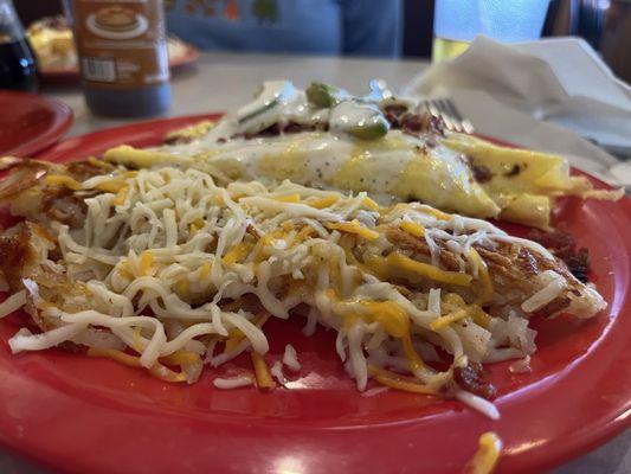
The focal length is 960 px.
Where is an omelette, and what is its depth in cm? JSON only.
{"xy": [368, 155], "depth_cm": 42.1}
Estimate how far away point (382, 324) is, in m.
0.337
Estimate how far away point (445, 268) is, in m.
0.350
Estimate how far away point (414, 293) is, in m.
0.354
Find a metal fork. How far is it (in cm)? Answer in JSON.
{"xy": [448, 114], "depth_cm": 55.4}
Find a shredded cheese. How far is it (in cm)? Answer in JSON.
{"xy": [354, 229], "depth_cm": 35.8}
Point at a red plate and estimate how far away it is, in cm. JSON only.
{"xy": [76, 76], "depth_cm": 66.3}
